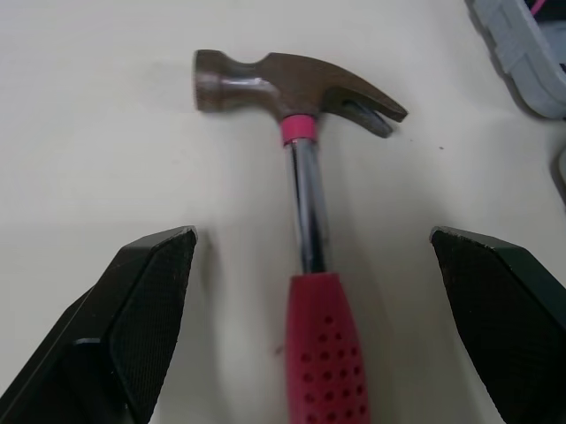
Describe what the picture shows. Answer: A hammer with a metal shaft and a dotted pinkish-red grip lies on a whitish surface between two black gripper fingers, with part of a grey plastic object in the top right corner.
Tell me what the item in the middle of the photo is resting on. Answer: The hammer is resting on a plain whitish surface.
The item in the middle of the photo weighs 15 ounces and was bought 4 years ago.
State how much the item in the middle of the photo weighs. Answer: It weighs 15 ounces.
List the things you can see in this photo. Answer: There is a hammer with a pinkish-red handle, two black gripper fingers, and part of a grey plastic object at the top right.
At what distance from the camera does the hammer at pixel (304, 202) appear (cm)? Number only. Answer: 11.0
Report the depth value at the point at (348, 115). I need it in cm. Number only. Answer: 12.7
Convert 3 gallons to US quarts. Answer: 12 quarts
